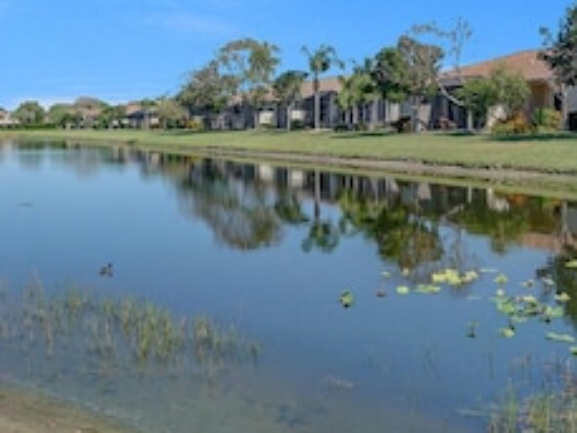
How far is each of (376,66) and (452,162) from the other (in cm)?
2298

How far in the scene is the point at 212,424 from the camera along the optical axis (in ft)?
25.8

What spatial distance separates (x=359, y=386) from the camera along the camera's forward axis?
29.6 feet

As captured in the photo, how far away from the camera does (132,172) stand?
1660 inches

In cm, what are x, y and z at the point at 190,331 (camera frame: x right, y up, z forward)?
(-127, -143, 1086)

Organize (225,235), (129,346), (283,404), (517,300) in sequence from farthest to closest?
(225,235) > (517,300) > (129,346) > (283,404)

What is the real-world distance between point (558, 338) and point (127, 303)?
18.5 ft

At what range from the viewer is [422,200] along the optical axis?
1107 inches

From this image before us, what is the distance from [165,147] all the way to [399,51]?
835 inches

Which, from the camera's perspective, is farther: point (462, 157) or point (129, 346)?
point (462, 157)

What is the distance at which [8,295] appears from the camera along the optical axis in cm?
1268

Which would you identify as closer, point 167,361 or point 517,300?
point 167,361

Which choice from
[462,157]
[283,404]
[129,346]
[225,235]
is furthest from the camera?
[462,157]

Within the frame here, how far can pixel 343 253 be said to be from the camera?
17.8 metres

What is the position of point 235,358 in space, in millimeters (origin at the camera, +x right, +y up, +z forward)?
(-633, -1600, 9880)

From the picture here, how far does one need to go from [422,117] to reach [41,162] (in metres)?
30.2

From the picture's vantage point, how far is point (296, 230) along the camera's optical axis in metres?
21.3

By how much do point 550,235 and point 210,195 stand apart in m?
13.6

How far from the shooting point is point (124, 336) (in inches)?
419

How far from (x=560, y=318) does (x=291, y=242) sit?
8.12m

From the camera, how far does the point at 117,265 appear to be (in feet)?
52.0

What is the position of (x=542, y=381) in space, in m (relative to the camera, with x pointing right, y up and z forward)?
(2.52, -1.64, 9.12)

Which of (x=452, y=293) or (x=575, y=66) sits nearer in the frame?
(x=452, y=293)
